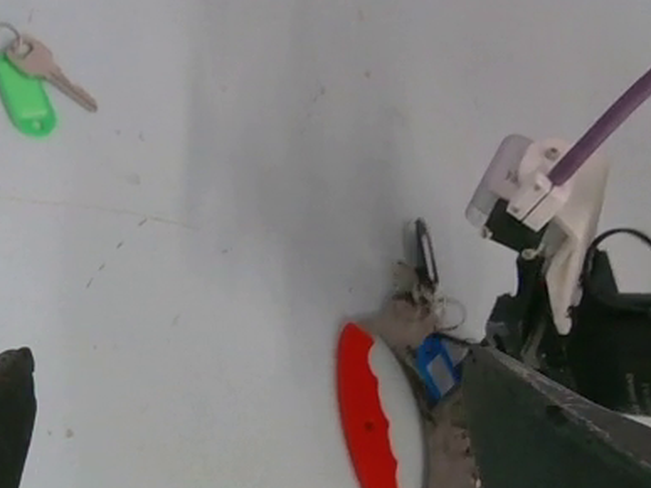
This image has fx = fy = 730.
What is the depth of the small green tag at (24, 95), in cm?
37.8
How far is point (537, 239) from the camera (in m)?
0.29
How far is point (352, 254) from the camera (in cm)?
44.1
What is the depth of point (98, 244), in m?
0.36
